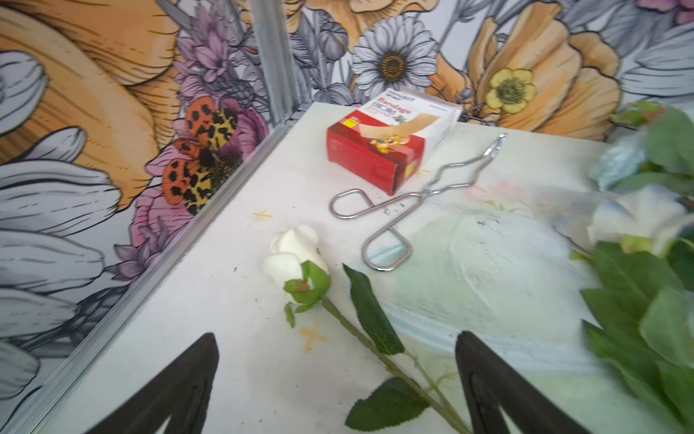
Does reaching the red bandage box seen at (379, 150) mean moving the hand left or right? Right.
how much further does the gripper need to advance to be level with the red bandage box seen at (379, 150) About 19.7 centimetres.
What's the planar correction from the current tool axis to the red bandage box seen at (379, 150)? 4.3 centimetres right; 2.3 centimetres up.
